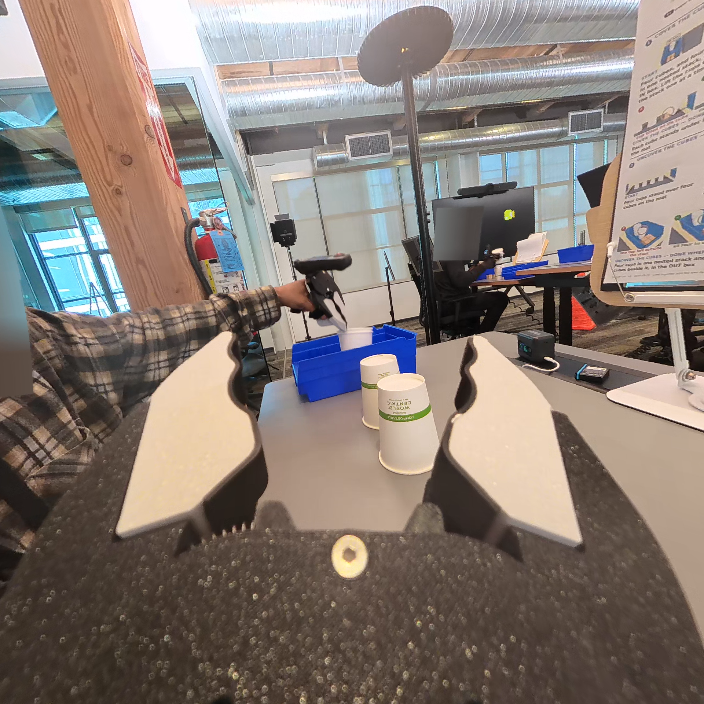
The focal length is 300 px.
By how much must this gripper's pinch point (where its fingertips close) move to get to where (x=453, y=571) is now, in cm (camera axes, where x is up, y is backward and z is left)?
(-4.4, 9.6, -1.6)

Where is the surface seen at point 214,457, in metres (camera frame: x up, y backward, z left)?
(-0.025, -0.069, 0.032)

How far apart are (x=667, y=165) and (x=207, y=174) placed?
4.711m

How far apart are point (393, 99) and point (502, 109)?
2945 millimetres

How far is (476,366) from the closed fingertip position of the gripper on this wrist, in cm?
6.1

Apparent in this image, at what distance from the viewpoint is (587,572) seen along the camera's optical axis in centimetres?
5.1

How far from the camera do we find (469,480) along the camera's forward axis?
0.215 feet

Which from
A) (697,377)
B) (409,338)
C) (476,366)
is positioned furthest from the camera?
(409,338)

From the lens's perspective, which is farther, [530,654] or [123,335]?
[123,335]

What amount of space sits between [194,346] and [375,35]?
1426 millimetres

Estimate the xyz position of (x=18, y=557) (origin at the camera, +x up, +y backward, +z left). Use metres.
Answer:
(-0.171, -0.246, 0.278)

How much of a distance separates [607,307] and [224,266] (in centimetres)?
299.3

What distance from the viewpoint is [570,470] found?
0.068 metres

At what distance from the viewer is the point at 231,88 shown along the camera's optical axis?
2.733 m

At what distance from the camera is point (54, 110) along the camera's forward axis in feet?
6.796

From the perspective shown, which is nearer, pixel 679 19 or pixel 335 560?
pixel 335 560

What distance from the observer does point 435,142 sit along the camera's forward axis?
4534mm

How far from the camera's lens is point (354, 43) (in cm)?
236.9

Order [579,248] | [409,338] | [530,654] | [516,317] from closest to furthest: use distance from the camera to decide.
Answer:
[530,654]
[409,338]
[579,248]
[516,317]

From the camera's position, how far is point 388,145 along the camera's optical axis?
430.1cm

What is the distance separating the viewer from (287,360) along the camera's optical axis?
14.258 ft

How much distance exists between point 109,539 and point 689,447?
20.51 inches

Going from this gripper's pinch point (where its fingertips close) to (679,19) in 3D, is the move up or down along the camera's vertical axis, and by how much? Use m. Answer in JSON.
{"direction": "up", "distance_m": 0.404}

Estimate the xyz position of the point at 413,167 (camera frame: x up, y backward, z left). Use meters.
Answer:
(0.866, -1.388, -0.287)

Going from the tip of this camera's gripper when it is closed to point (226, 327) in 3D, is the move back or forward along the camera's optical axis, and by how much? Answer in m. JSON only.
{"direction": "forward", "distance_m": 0.443}

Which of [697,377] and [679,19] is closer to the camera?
[679,19]

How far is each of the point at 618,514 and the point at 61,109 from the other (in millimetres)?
1101
